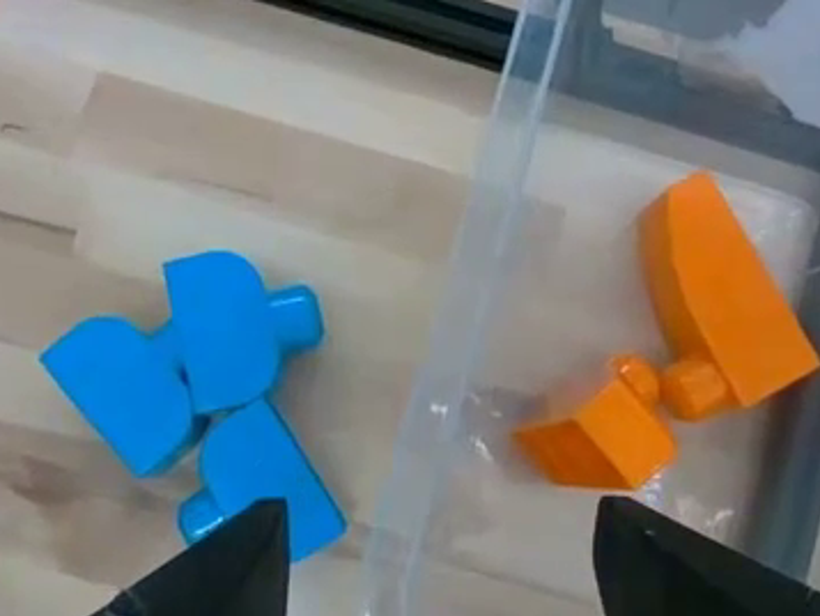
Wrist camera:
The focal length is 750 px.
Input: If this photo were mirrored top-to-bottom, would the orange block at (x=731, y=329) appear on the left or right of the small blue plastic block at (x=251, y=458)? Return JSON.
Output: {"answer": "right"}
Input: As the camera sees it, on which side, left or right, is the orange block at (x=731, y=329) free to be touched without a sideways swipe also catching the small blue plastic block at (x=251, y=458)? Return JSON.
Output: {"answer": "right"}
